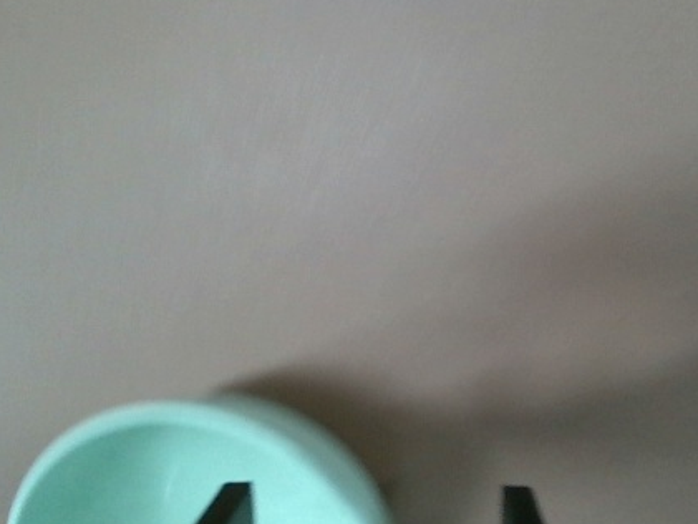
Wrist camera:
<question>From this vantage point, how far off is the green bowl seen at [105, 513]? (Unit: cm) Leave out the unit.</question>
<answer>24</answer>
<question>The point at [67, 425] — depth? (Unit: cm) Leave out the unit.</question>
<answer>28</answer>
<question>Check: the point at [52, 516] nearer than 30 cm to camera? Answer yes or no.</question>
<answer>Yes.</answer>
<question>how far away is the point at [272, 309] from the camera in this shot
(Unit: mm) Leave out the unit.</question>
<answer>241</answer>
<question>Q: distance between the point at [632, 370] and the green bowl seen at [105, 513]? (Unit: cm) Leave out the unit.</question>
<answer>20</answer>
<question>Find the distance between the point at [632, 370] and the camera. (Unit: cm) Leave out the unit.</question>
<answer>21</answer>
